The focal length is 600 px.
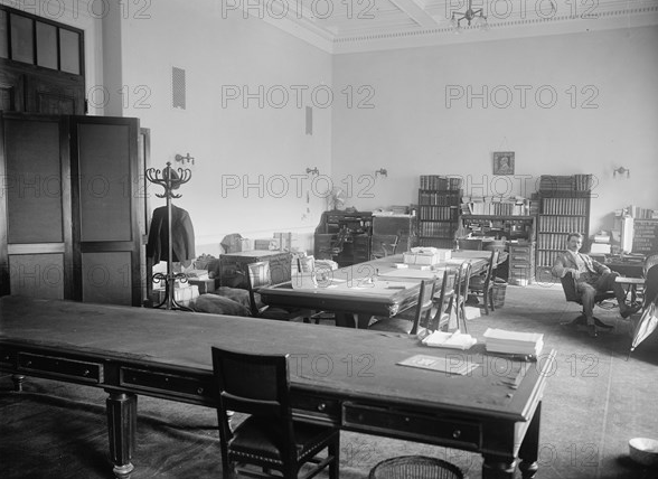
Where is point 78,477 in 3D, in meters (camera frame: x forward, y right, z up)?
(3.35, -1.39, -1.32)

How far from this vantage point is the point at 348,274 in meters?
5.96

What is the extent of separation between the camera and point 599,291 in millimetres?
7372

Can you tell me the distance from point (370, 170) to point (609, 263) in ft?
19.1

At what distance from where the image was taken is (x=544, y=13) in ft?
36.1

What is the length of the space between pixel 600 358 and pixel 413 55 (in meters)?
8.07

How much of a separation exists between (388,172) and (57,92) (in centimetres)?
705

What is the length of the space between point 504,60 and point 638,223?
409 centimetres

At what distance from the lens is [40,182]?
247 inches

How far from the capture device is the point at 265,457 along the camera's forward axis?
2.56 metres

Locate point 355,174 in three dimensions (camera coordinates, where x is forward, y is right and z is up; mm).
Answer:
(12971, 568, 1414)

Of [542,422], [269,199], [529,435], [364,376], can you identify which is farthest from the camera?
[269,199]

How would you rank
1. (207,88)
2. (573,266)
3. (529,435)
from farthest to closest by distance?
(207,88) > (573,266) > (529,435)

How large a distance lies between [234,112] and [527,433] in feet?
26.4

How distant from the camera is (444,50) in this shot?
1198 centimetres

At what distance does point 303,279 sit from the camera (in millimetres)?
5135

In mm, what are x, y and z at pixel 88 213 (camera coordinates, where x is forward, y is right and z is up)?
(6556, -2615, 287)

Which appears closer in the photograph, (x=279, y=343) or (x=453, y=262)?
(x=279, y=343)

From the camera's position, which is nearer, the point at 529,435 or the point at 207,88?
the point at 529,435

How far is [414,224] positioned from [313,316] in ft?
20.2

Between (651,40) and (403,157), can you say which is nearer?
(651,40)

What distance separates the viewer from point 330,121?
13.1 m

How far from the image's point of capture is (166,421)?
416 cm
